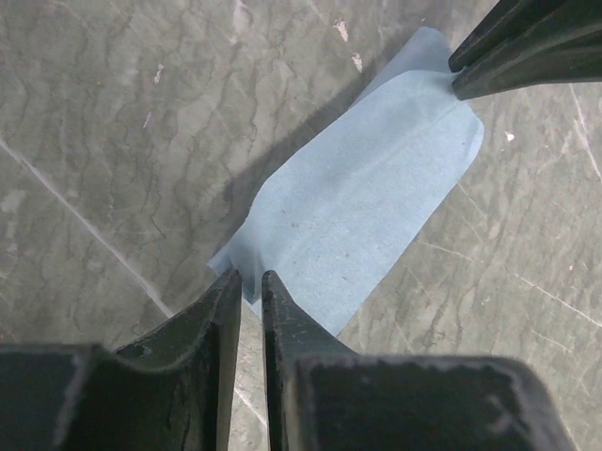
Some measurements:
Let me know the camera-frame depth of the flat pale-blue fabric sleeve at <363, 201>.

Close to 7.2 in.

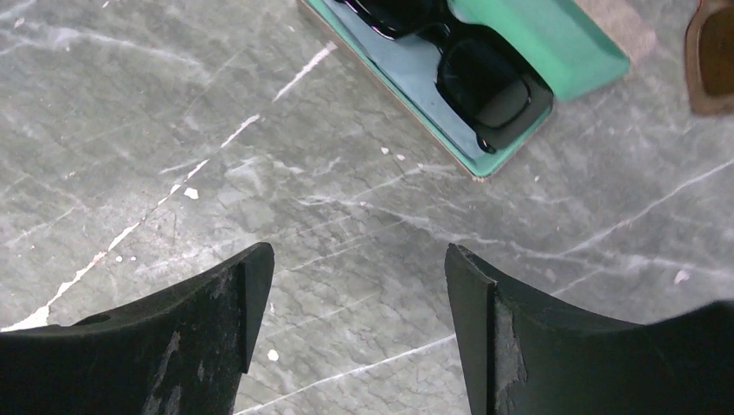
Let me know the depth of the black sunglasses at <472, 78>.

Close to 8.2 in.

